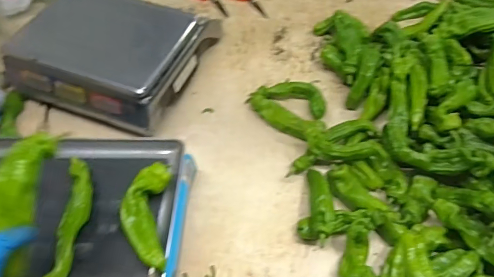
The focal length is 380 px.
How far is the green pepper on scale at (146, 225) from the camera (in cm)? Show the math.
Edges: (157, 161), (150, 268)
Actual size: about 14.6 cm
Size in the image = sqrt((157 - 150)^2 + (268 - 161)^2) = 107 px
Distance = focal length * actual size / size in the image = 380 * 14.6 / 107 = 51.9 cm
